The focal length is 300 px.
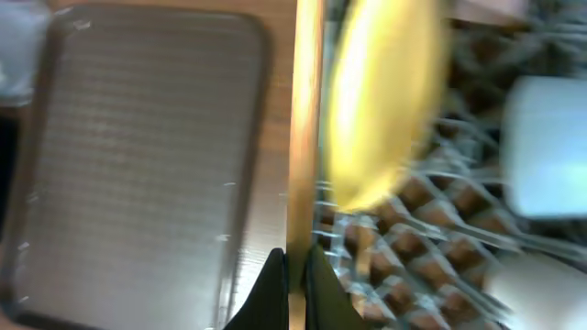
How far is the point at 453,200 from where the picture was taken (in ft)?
1.00

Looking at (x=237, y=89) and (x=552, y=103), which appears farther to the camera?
(x=237, y=89)

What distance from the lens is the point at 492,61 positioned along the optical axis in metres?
0.30

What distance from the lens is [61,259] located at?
0.37 meters

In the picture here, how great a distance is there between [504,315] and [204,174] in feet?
1.09

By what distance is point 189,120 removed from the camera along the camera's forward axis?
14.13 inches

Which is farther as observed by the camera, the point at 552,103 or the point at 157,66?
the point at 157,66

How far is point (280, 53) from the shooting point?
0.35 m

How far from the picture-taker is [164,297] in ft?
1.14

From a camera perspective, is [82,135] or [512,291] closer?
[512,291]

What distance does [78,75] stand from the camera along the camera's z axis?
0.39 m

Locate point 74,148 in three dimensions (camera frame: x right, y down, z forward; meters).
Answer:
(-0.277, -0.020, 0.379)

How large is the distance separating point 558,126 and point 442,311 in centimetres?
20.8

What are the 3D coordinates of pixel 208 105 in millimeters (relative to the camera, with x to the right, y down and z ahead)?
(-98, -69, 357)

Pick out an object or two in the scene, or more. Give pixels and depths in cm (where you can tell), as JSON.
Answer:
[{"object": "wooden chopsticks", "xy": [304, 137], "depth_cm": 8.0}, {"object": "yellow plate", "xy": [385, 101]}]

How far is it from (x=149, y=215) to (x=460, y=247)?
1.148 feet

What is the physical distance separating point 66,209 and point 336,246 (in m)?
0.34

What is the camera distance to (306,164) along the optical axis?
3.22 inches
